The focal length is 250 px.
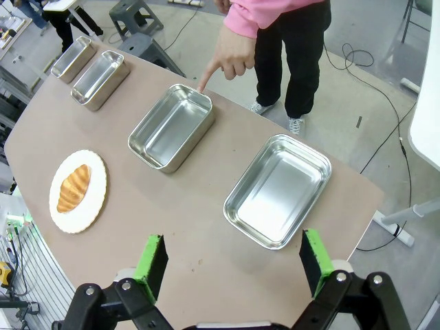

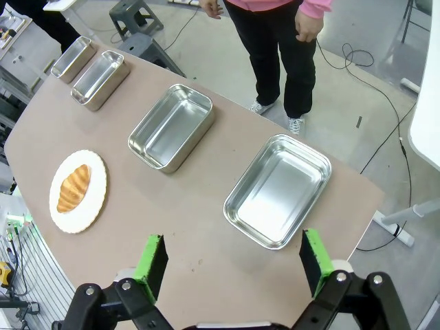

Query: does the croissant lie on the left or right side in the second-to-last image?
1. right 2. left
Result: 2. left
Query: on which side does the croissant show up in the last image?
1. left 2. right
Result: 1. left
